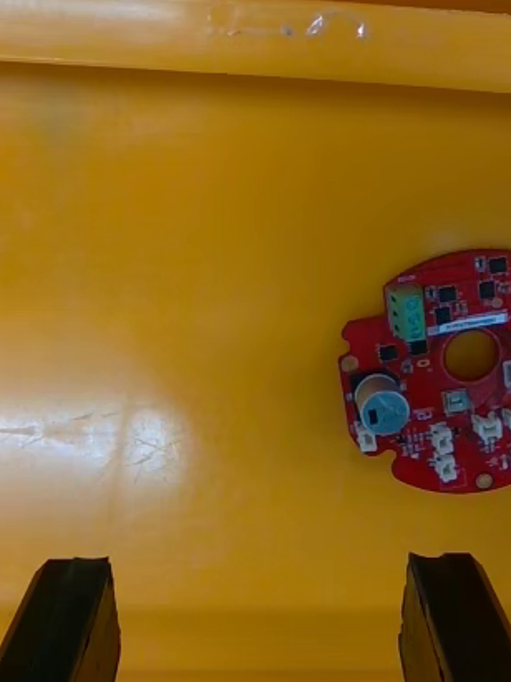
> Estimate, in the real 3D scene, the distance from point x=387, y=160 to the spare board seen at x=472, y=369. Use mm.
83 millimeters
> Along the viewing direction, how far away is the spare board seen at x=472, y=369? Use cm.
23.4 centimeters
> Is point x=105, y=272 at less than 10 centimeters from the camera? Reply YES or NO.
NO
